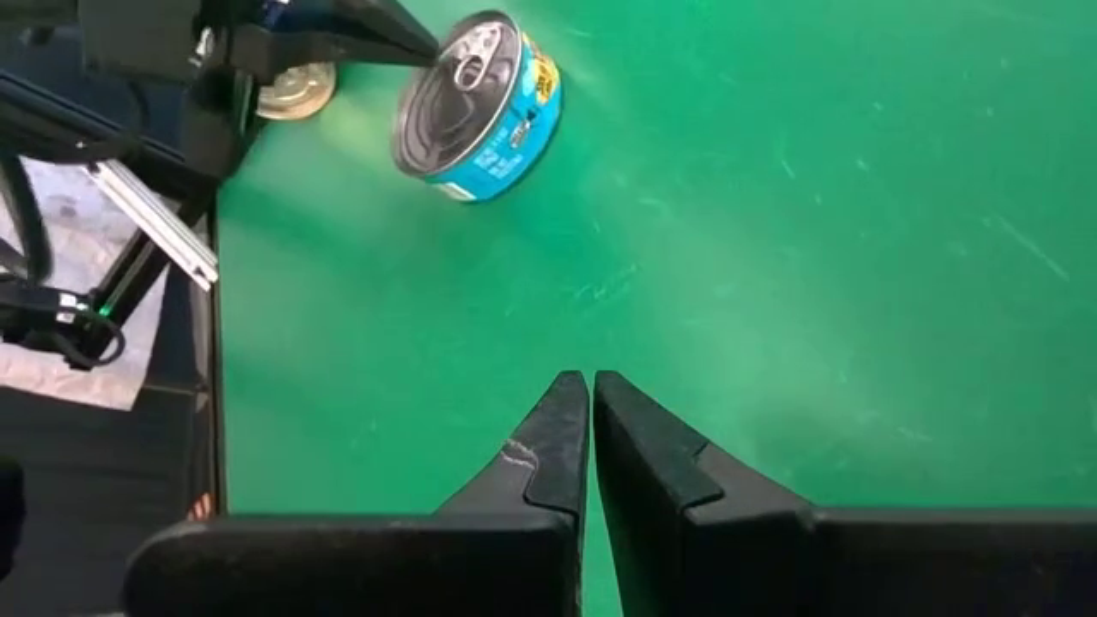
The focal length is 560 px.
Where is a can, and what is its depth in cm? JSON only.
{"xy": [477, 117], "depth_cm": 23.9}
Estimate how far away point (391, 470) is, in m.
0.254
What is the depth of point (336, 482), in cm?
27.6
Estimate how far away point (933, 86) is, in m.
0.161
